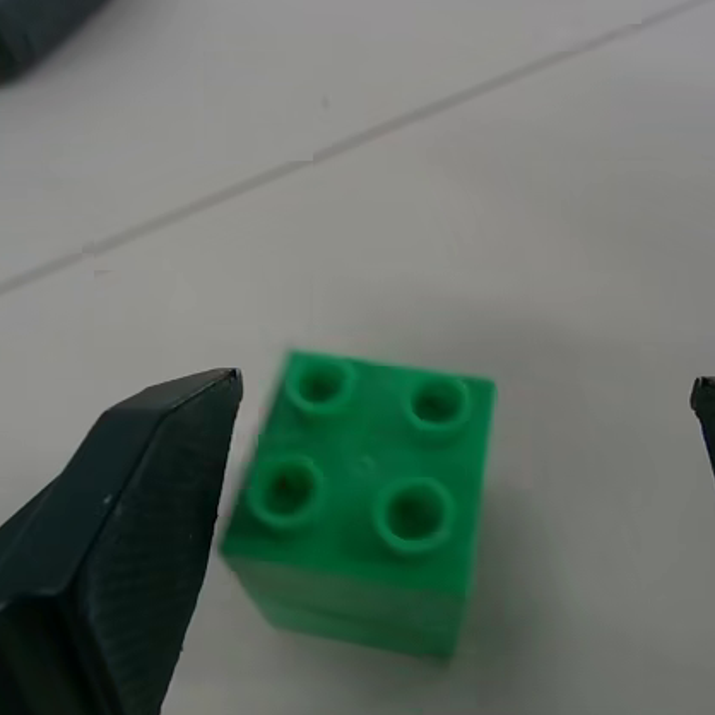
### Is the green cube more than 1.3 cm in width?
Yes.

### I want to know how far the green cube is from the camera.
8.9 cm.

